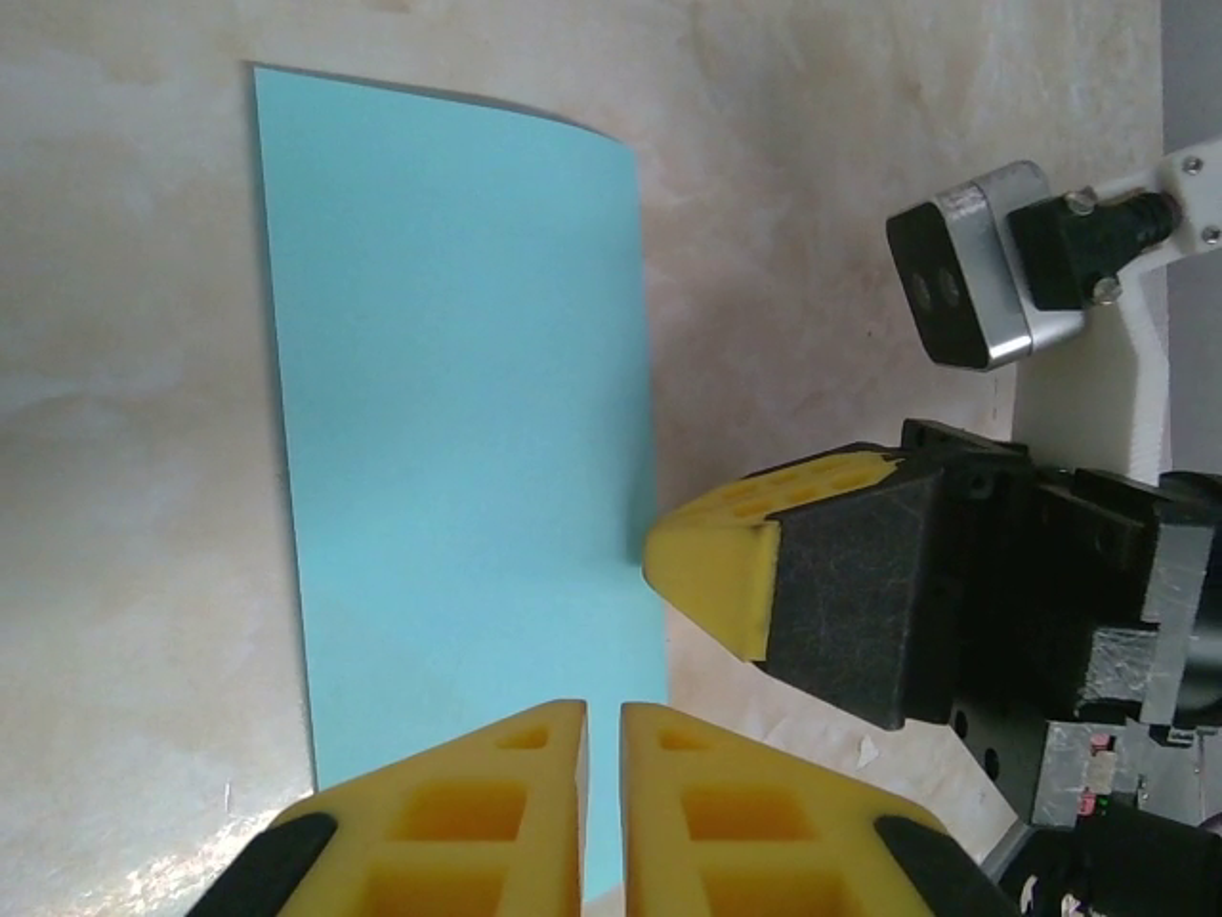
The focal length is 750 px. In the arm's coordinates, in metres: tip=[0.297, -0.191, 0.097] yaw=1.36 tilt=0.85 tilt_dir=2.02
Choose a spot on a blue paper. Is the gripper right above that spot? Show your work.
Blue paper: pixel (455, 239)
Spot straight below the gripper: (335, 636)
Gap right in the picture ≈ 0.025 m
Gap up in the picture ≈ 0.088 m
Picture right, in the arm's axes = (cos(yaw), sin(yaw)) = (cos(1.36), sin(1.36)) = (0.209, 0.978)
Picture up, in the arm's axes = (-sin(yaw), cos(yaw)) = (-0.978, 0.209)
Move = gap right × picture right + gap up × picture up = 0.025 × (0.209, 0.978) + 0.088 × (-0.978, 0.209) = (-0.081, 0.043) m
Goal = tip + move = (0.297, -0.191) + (-0.081, 0.043) = (0.216, -0.148) m
Length of the move = √((-0.081)² + 0.043²) = 0.092 m
Lined up (within 0.02 m)? 0.092 ≥ 0.02, so no
